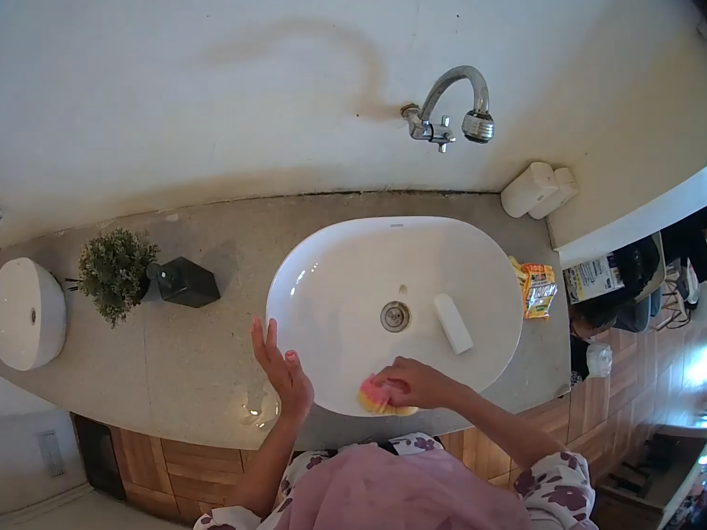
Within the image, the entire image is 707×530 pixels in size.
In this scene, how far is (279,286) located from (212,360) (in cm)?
27.5

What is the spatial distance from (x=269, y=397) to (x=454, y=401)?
0.380 metres

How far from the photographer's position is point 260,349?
16.59 inches

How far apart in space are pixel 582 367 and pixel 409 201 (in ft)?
4.909

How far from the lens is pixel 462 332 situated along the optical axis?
1.785 feet

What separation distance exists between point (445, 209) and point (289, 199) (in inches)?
15.07

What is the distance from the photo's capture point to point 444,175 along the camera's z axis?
626mm

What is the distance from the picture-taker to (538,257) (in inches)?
27.18

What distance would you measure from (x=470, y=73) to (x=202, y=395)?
753 mm

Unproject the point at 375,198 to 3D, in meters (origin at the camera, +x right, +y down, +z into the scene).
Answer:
(0.055, -0.161, 0.691)

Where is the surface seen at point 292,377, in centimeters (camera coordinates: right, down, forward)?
(-9.0, 17.0, 40.6)

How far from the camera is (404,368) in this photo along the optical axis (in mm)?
474

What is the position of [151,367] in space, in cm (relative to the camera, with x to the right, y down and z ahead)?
(-49.3, 25.9, 55.5)

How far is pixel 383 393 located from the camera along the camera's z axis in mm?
450

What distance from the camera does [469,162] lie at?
599mm

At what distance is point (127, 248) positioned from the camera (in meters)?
0.434

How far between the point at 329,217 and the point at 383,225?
0.177 metres

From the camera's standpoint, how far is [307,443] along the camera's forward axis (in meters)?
0.567
